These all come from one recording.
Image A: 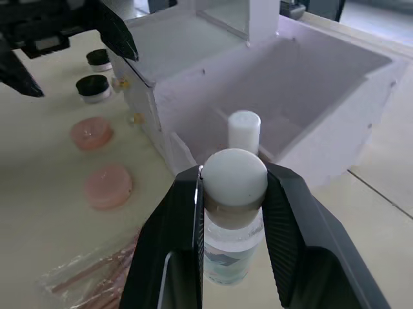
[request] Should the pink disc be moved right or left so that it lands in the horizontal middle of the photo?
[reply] right
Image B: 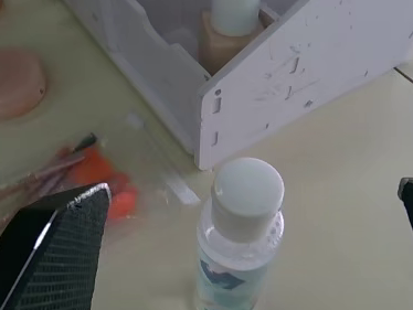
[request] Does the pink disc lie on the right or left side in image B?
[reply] left
